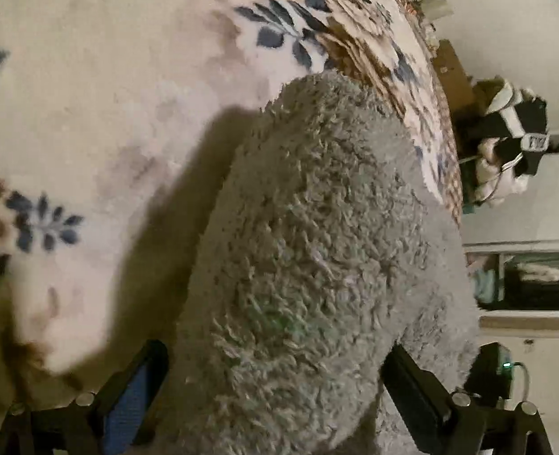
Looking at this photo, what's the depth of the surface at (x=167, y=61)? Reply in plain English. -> The distance from the camera to the surface at (x=167, y=61) comes out to 12.0cm.
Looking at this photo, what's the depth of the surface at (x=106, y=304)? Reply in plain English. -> The distance from the camera to the surface at (x=106, y=304) comes out to 10.3cm.
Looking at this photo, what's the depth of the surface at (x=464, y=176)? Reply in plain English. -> The distance from the camera to the surface at (x=464, y=176) comes out to 157.3cm.
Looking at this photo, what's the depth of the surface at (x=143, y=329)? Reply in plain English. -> The distance from the camera to the surface at (x=143, y=329) comes out to 11.4cm.
